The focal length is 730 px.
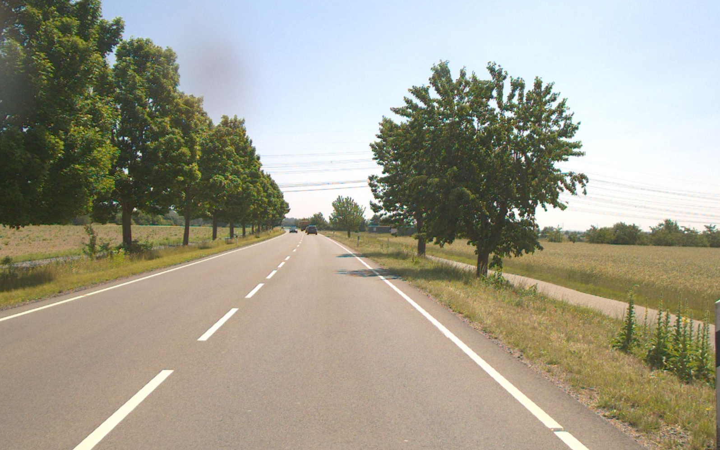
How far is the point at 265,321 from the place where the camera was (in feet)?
38.7

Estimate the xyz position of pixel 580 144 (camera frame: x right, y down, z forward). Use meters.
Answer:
(7.94, -2.76, 26.33)

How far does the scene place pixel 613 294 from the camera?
29086mm

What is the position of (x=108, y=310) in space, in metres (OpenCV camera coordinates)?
(-4.51, 1.46, 12.95)

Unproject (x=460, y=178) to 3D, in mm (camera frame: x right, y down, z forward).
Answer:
(3575, -1566, 25955)

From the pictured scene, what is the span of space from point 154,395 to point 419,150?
21643mm

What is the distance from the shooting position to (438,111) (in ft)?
91.3

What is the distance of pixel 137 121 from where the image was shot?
3257cm

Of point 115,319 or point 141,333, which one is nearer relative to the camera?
point 141,333

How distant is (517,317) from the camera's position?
1305 cm

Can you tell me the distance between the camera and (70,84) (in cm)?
1855

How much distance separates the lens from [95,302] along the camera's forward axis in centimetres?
1424

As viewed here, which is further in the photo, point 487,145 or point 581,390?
point 487,145

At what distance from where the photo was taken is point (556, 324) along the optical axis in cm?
1286

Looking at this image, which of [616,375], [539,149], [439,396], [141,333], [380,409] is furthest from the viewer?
[539,149]

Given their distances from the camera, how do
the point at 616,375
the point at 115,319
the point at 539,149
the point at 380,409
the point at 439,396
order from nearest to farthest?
the point at 380,409
the point at 439,396
the point at 616,375
the point at 115,319
the point at 539,149

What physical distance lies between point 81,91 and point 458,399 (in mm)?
15825

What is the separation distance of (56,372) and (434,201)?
68.3 feet

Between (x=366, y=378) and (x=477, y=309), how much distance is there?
6.77m

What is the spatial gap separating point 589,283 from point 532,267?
32.4 feet

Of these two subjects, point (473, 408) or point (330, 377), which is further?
point (330, 377)

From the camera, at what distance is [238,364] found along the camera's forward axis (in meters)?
8.17

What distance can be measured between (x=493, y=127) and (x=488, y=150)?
1049 mm
